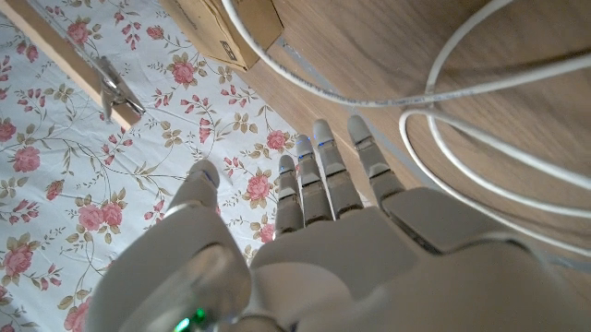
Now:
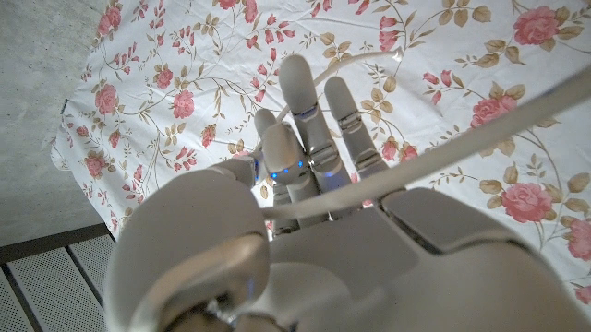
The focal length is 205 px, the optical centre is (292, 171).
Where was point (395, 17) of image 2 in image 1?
[209, 120]
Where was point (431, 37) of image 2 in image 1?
[228, 136]
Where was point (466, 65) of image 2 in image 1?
[245, 155]
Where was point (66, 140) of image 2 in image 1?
out of view
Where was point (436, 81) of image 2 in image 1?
[230, 163]
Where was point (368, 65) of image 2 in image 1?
[192, 148]
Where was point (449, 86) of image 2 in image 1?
[237, 166]
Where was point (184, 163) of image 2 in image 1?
[22, 216]
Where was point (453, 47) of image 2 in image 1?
[239, 144]
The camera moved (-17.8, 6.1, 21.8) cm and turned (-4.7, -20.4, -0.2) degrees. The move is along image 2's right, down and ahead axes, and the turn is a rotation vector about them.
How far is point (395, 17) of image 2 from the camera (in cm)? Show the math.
Match in image 1: (209, 120)
Lens distortion: small, but non-square pixels can throw off triangulation
Estimated depth ≈ 32.2 cm
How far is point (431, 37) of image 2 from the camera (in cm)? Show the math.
Match in image 1: (228, 136)
Lens distortion: small, but non-square pixels can throw off triangulation
Estimated depth ≈ 30.5 cm
